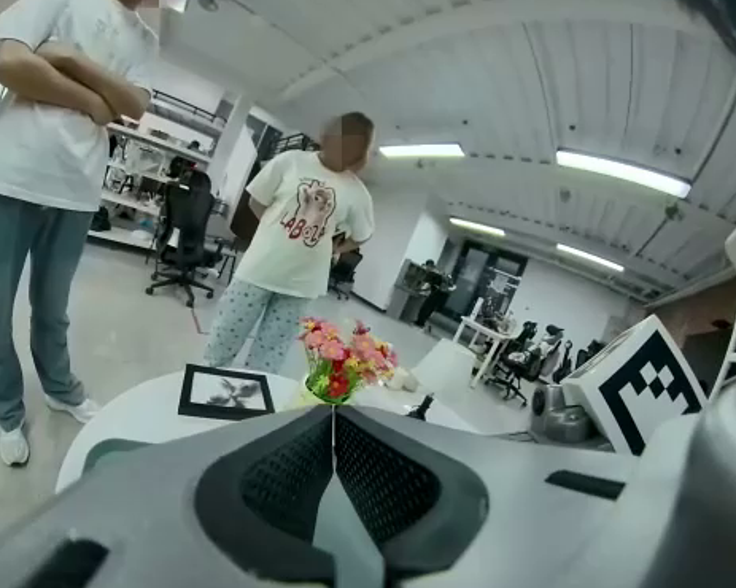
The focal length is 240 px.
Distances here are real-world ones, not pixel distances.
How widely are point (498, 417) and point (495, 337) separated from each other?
3.003ft

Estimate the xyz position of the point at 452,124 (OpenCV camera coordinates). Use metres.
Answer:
(1.068, -2.008, 2.501)

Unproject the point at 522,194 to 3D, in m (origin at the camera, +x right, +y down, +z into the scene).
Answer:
(2.463, -1.528, 3.382)

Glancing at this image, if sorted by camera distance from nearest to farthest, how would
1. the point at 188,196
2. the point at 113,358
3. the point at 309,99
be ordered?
1. the point at 113,358
2. the point at 188,196
3. the point at 309,99

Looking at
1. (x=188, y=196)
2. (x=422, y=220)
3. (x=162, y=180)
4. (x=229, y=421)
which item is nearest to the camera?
(x=229, y=421)

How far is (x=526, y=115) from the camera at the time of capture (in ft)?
5.98

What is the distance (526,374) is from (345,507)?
348.9 cm

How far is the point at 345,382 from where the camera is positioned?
283mm

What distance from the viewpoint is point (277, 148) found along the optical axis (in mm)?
4138

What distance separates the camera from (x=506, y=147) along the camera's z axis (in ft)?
8.11

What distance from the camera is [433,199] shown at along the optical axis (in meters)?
4.79

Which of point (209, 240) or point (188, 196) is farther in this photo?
point (209, 240)

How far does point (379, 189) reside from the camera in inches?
200.73

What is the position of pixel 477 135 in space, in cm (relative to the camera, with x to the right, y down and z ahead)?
(137.5, -187.9, 251.5)

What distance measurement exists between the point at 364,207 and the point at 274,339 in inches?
28.38

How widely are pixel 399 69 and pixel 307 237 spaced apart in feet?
7.50

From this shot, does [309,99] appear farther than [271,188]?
Yes

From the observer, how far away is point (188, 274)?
184.8cm

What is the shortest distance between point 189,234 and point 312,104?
9.007 ft

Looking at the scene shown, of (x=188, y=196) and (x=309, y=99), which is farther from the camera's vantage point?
(x=309, y=99)

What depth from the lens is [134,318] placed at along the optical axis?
3.880 ft

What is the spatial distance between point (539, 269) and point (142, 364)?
22.231 ft

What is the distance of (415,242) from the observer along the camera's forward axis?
486.0cm
